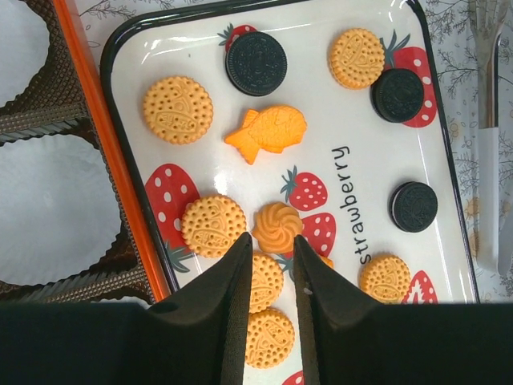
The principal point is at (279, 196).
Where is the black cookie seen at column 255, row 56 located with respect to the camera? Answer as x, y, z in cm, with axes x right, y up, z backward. (-1.8, 10.4, -25.7)
